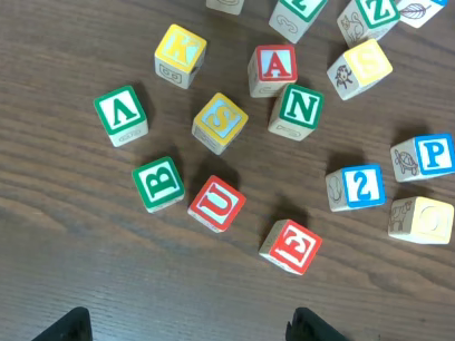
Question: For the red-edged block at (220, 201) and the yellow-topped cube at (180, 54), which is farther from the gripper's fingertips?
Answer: The yellow-topped cube

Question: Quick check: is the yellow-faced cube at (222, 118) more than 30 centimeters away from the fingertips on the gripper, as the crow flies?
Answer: No

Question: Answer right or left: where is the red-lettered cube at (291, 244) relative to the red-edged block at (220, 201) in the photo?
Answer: Right

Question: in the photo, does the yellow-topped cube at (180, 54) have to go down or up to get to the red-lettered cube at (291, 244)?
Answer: Down

